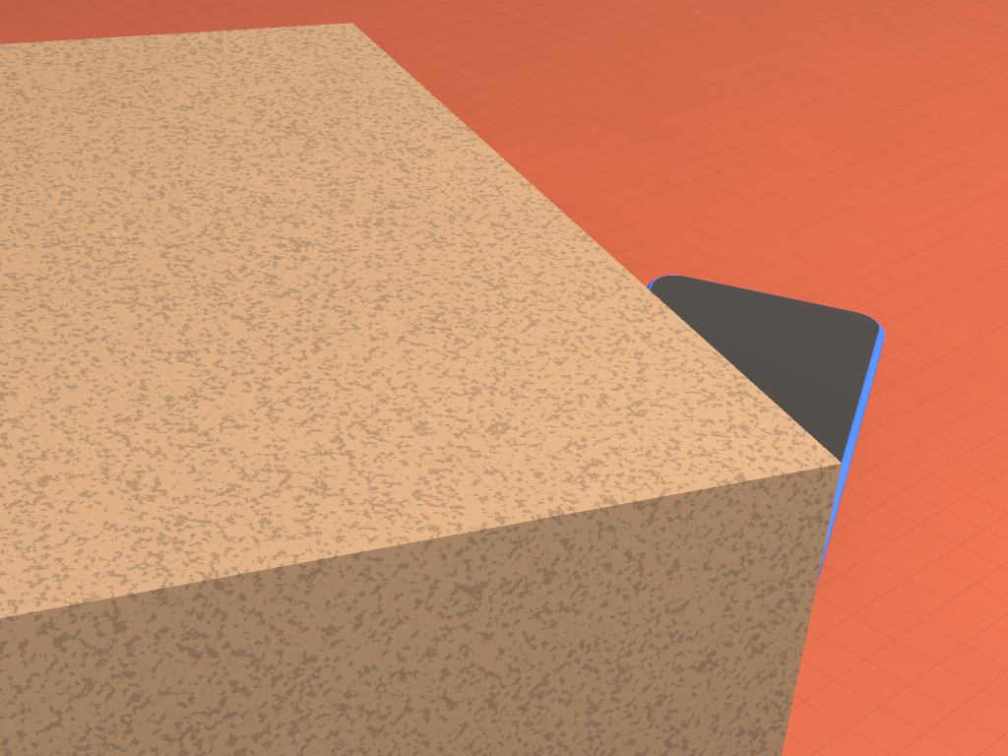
**What's the camera depth reading for the spot at pixel (407,227) (centimetres)? Number only.**
39.8

**which of the spot at pixel (945,325) and the spot at pixel (479,660) does the camera see from farther away**
spot at pixel (945,325)

**What's the camera-distance offset of the spot at pixel (285,64) beyond the spot at pixel (122,526) (centimetres)? Number only.**
18.5

**Of the spot at pixel (304,214) and the spot at pixel (396,431), which has the smaller depth?**
spot at pixel (396,431)

**Please estimate how far the spot at pixel (479,660) lies from the spot at pixel (945,325). Give it in centimetres. Number only.**
33.5

